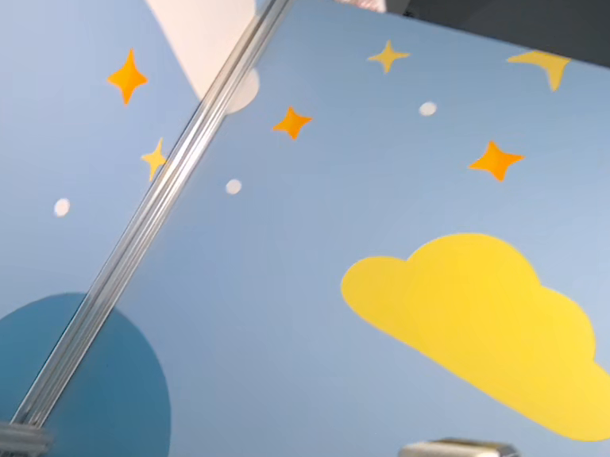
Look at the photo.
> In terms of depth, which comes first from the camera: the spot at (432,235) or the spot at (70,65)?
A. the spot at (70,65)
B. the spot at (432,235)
A
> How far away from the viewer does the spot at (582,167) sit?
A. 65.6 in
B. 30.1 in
B
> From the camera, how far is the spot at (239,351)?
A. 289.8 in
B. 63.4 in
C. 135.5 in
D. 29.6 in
D
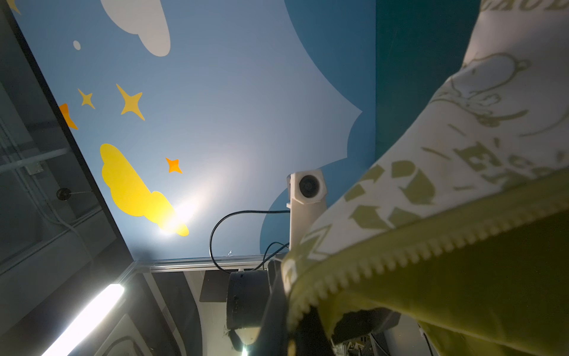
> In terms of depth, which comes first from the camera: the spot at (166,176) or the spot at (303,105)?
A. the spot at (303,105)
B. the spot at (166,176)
A
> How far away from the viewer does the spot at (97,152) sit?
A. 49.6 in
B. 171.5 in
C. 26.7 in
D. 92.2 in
C
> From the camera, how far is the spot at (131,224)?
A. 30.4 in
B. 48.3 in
A
